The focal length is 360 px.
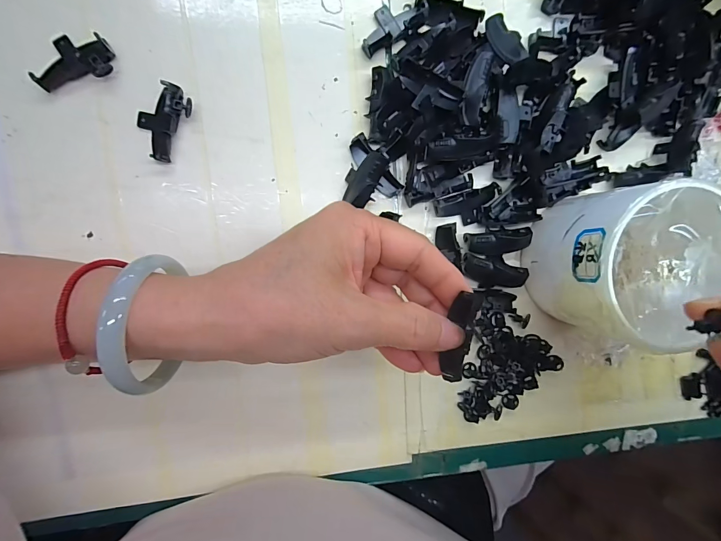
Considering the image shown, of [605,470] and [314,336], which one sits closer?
[314,336]

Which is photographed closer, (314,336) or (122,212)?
(314,336)

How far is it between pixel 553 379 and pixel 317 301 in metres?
0.201

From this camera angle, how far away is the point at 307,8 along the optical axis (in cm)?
21.3

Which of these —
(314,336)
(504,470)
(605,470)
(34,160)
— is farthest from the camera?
(605,470)

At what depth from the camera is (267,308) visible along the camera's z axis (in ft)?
0.441

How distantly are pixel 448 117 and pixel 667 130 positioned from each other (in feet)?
0.494

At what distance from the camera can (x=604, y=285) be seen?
0.579 feet

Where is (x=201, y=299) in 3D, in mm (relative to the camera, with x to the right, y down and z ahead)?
(-62, 11, 140)

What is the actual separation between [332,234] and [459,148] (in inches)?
4.42

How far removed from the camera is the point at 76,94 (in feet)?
0.658

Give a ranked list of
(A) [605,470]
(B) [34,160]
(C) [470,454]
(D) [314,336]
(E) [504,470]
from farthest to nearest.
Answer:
1. (A) [605,470]
2. (E) [504,470]
3. (C) [470,454]
4. (B) [34,160]
5. (D) [314,336]

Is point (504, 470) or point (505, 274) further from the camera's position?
point (504, 470)

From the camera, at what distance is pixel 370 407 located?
241 millimetres

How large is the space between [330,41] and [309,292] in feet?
0.541

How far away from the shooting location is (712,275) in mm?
184

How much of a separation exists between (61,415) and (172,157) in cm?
16.8

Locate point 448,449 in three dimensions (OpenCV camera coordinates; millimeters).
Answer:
(60, 122, 248)

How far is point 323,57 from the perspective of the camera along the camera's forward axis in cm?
21.7

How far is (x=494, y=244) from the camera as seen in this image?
23.0 cm

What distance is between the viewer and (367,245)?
160 millimetres

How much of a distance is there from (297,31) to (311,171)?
8.1cm

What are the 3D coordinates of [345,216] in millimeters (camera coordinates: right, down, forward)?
(-7, -24, 157)
